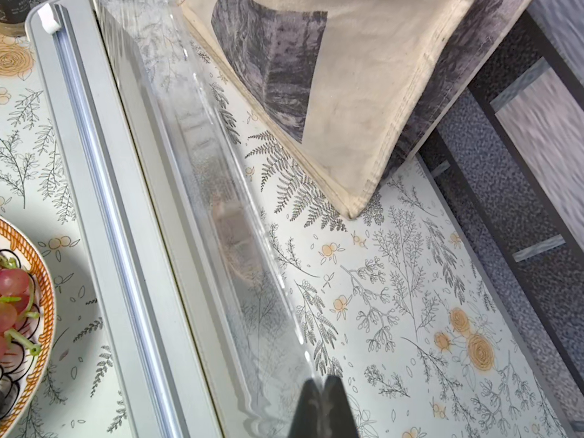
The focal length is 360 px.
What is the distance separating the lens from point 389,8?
0.762 ft

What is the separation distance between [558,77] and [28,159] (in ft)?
1.805

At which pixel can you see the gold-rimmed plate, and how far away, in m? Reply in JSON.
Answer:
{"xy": [32, 257], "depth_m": 0.298}

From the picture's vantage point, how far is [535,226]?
438 millimetres

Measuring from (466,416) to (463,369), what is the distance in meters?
0.045

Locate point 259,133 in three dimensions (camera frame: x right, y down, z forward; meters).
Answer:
(-0.038, -0.102, 0.455)

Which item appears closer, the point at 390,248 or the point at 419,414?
the point at 419,414

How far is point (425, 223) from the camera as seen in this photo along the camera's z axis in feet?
1.591

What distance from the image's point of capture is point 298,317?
38.6cm

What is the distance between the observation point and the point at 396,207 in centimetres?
47.9

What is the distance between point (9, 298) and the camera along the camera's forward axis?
275mm

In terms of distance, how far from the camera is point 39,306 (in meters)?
0.295

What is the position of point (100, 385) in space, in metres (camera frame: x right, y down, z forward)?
(-0.152, 0.123, 0.313)

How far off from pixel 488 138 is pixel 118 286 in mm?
454

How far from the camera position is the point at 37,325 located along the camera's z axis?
291 mm

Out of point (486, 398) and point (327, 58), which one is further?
point (486, 398)

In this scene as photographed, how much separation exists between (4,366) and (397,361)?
348 millimetres

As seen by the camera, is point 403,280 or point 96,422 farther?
point 403,280
